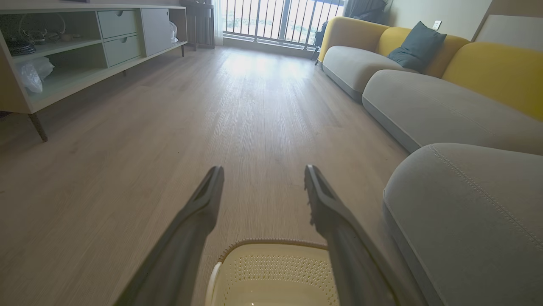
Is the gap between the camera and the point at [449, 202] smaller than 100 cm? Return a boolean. True
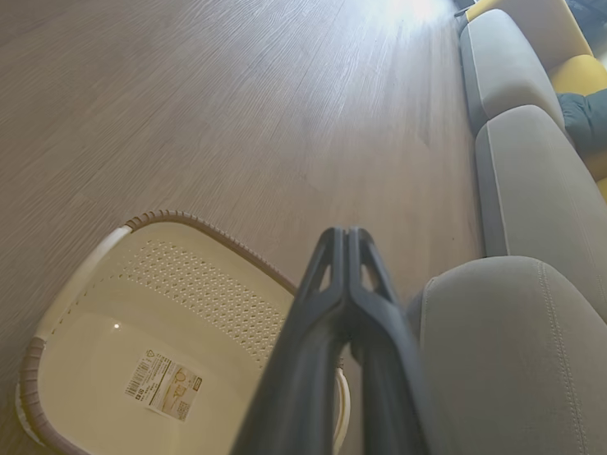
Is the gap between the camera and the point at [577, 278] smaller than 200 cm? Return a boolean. True
